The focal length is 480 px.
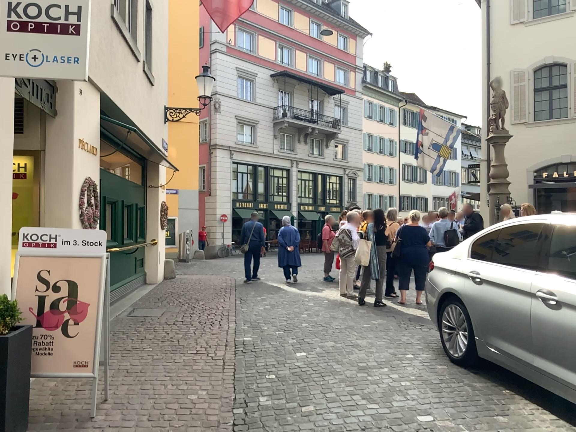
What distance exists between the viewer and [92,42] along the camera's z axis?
340 cm

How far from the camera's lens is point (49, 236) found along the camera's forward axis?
3.69 m

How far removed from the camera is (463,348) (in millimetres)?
4453

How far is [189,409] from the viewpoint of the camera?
12.0 feet

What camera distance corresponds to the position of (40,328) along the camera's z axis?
3514 mm

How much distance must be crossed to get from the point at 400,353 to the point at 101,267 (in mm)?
3085

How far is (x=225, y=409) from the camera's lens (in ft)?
12.0

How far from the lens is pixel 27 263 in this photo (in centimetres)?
358

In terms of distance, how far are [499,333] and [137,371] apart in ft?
10.3

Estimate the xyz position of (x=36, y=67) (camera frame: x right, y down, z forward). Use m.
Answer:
(-1.71, -1.03, 3.33)

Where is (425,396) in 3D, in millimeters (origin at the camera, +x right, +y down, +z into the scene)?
(1117, 1415, 3777)

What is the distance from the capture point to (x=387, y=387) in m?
4.00

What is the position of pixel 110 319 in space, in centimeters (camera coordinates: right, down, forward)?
(-137, 82, 381)

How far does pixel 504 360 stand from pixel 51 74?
4036 millimetres

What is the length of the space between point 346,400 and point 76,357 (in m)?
2.05

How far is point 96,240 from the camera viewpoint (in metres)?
3.72
